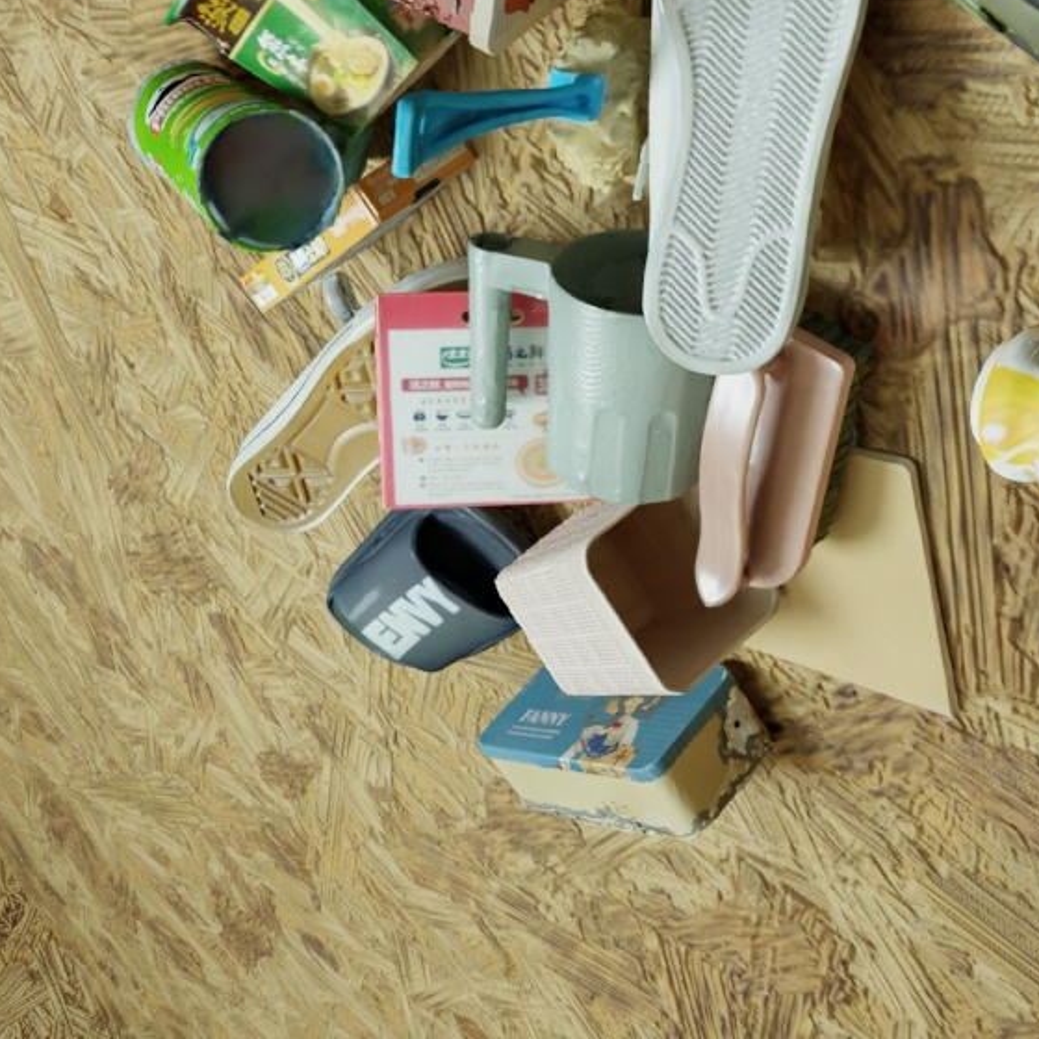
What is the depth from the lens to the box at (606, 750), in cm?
98.2
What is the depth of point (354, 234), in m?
0.900
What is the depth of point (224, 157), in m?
0.849
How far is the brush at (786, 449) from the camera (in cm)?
76.7
